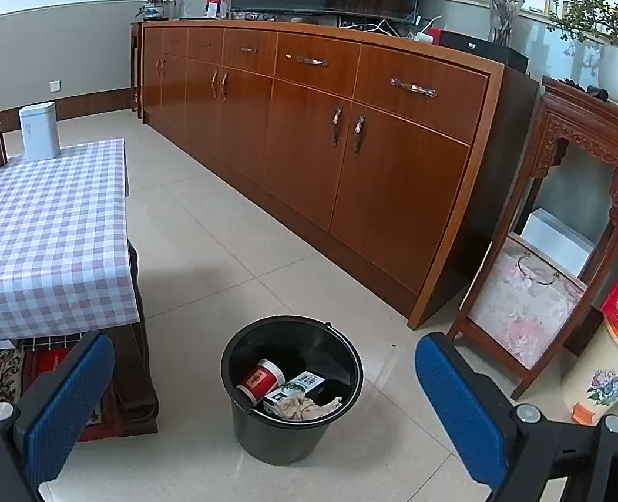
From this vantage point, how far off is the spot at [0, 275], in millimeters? 336 mm
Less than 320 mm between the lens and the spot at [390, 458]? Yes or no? no
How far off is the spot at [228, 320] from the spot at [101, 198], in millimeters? 533 mm
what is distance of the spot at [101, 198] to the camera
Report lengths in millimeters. 530 mm
